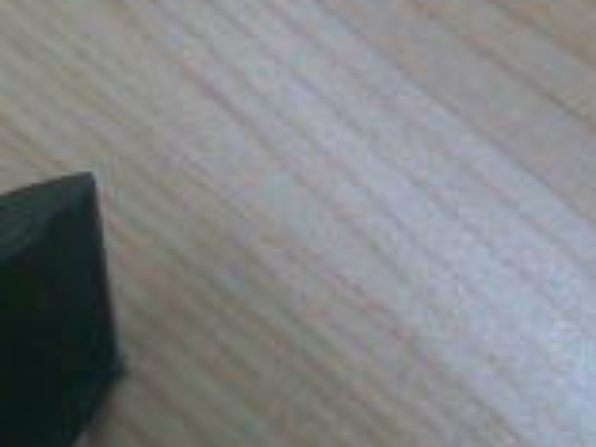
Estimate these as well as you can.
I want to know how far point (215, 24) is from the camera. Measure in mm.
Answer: 119 mm
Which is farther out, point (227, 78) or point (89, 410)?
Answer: point (227, 78)
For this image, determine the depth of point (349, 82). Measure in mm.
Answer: 112 mm
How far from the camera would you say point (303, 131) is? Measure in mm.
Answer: 111 mm
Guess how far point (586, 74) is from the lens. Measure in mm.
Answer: 107 mm
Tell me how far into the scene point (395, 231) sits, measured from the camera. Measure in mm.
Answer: 103 mm
